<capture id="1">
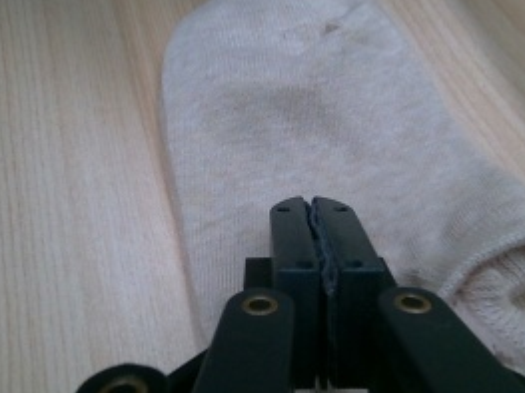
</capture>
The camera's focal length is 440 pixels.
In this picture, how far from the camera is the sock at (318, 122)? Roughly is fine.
Somewhere near 11 cm.
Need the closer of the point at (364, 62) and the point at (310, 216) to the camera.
I'd say the point at (310, 216).
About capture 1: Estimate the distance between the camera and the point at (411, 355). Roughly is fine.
Depth: 5 cm.
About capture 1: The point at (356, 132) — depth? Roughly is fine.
That's 12 cm.
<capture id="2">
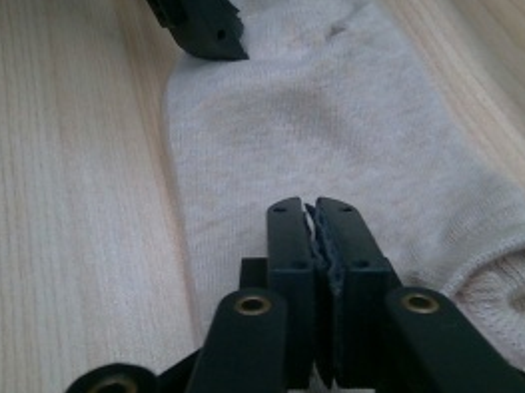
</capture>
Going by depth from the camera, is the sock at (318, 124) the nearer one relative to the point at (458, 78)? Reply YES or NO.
YES
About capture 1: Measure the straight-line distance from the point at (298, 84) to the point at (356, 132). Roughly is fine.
Estimated: 2 cm.
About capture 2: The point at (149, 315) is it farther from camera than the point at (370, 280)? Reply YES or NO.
YES
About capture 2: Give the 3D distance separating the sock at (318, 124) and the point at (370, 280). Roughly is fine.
About 5 cm, straight-line.
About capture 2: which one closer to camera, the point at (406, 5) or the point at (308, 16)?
The point at (308, 16) is closer.
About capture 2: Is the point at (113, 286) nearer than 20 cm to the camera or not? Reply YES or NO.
YES
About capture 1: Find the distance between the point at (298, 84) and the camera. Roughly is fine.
Estimated at 12 cm.
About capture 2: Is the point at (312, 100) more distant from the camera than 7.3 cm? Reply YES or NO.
YES
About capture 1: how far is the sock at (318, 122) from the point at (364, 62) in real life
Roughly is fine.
My estimate is 3 cm.
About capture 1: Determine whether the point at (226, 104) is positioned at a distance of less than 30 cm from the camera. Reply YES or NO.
YES
